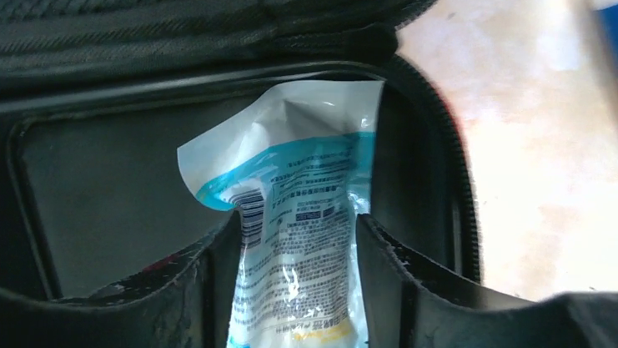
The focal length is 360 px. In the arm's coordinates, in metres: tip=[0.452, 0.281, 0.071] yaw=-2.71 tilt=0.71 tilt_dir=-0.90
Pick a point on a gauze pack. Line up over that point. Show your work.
Gauze pack: at (279, 163)
Where the gripper would land: (306, 208)
Error right in the image ~ -0.011 m
Error up in the image ~ 0.022 m
Image right, in the arm's axes = (cos(yaw), sin(yaw)) = (cos(-2.71), sin(-2.71)) = (-0.908, -0.418)
Image up, in the arm's axes = (-sin(yaw), cos(yaw)) = (0.418, -0.908)
Move = error right * image right + error up * image up = -0.011 * (-0.908, -0.418) + 0.022 * (0.418, -0.908) = (0.019, -0.015) m
Target = tip + move = (0.452, 0.281) + (0.019, -0.015) = (0.471, 0.266) m
Length of the move = sqrt(0.019**2 + (-0.015)**2) = 0.024 m
Already lined up (within 0.02 m)? 0.024 >= 0.02, so no
